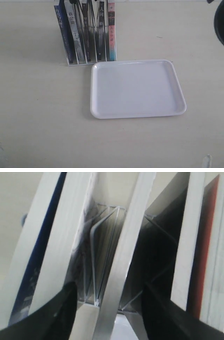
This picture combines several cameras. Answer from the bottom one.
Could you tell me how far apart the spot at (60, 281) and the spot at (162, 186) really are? 29.9 cm.
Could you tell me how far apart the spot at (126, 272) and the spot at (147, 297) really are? 2.0 cm.
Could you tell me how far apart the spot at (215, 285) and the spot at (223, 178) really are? 7.2 cm.
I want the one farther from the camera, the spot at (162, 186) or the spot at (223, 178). The spot at (162, 186).
